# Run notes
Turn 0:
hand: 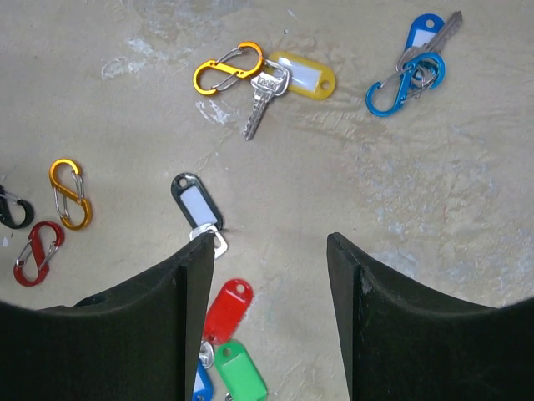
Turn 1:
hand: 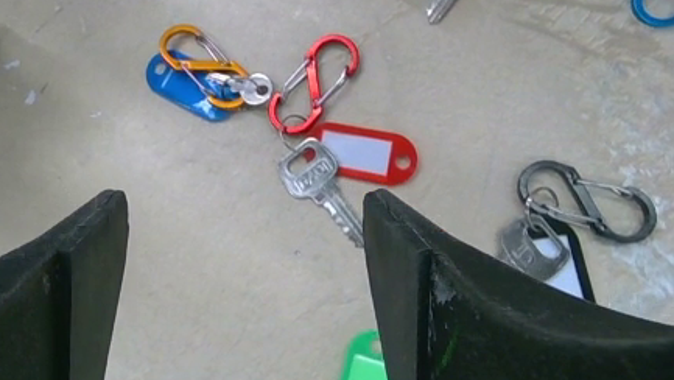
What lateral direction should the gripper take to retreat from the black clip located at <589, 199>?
left
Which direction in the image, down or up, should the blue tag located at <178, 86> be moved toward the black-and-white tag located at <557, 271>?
down
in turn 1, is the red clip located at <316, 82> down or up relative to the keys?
up
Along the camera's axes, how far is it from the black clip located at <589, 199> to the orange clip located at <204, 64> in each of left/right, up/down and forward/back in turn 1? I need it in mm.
left by 154 mm / up by 58 mm / forward by 42 mm
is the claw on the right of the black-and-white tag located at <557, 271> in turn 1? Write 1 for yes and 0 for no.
0
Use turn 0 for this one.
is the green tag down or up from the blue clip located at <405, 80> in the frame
down
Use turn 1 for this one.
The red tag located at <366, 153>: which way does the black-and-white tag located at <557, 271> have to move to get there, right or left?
left
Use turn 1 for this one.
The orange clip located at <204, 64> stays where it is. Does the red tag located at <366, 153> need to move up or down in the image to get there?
up
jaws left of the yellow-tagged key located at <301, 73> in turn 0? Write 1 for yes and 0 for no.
1
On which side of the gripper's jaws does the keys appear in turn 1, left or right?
right
